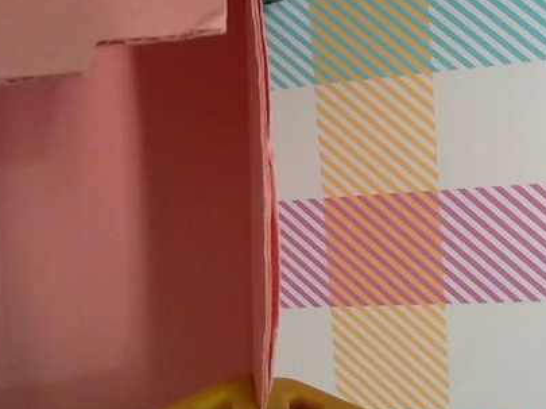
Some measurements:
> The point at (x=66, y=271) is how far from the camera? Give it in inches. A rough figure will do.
Roughly 4 inches.
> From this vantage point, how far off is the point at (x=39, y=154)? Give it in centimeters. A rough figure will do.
I'd estimate 11 centimeters.
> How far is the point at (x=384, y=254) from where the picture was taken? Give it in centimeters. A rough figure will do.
Roughly 40 centimeters.
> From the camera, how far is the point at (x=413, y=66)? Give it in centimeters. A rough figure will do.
That's 39 centimeters.
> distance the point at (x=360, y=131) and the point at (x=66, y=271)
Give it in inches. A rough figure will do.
Roughly 13 inches.
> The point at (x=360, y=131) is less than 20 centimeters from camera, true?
No.
